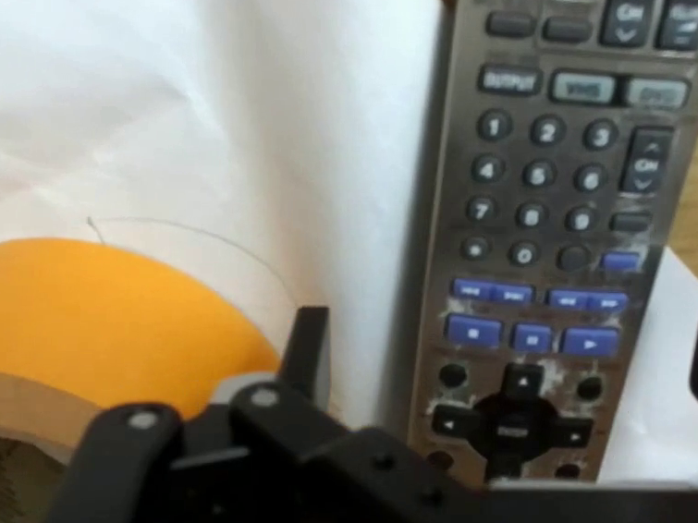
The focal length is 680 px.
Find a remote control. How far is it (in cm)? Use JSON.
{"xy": [595, 0], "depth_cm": 12.4}
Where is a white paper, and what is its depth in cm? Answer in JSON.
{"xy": [140, 86], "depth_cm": 15.0}
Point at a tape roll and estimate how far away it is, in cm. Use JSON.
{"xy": [57, 331], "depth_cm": 14.9}
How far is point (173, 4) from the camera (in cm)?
14.0
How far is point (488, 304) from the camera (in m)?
0.154
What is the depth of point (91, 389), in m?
0.142
